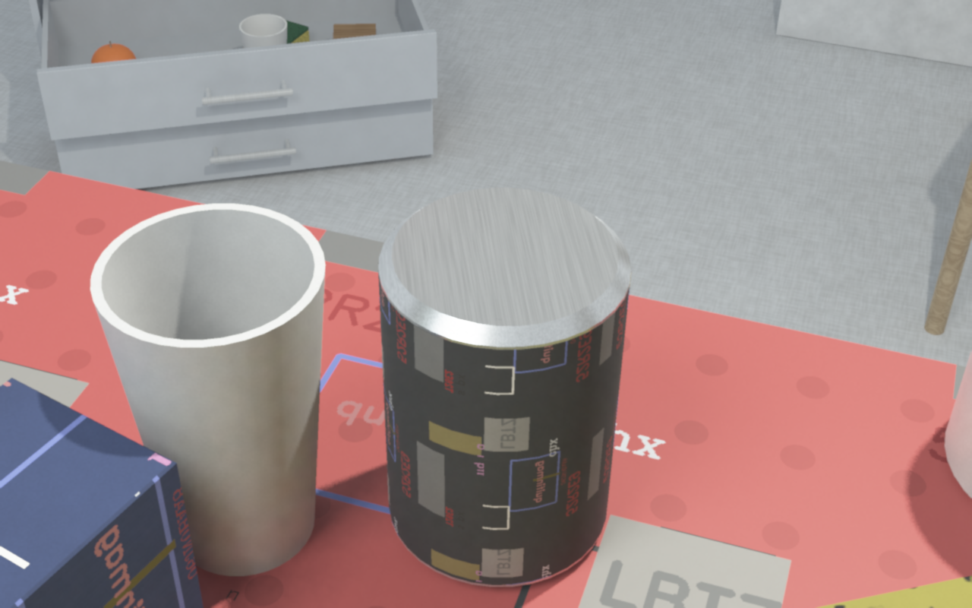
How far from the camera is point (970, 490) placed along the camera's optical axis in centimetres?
48.0

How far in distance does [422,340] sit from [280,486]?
7.6 cm

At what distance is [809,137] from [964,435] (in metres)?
1.925

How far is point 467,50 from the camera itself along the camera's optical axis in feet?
8.355

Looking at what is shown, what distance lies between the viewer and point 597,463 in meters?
0.430

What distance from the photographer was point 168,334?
1.440 ft

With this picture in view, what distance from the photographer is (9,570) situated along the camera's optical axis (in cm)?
35.5

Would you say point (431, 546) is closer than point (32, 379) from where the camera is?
Yes

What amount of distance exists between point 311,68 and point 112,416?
1.611 meters

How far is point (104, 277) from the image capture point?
40.0 centimetres

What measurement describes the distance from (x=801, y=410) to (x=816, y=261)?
160.9cm

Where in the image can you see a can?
(501, 381)

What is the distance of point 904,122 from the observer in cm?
237.6

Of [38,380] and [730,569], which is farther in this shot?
[38,380]

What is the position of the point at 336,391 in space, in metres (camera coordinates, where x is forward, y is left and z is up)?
(0.519, 0.056, -0.033)

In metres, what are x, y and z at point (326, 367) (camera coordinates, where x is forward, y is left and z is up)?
(0.529, 0.060, -0.024)

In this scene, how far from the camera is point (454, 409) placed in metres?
0.398

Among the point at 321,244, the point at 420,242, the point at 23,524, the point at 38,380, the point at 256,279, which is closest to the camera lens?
the point at 23,524
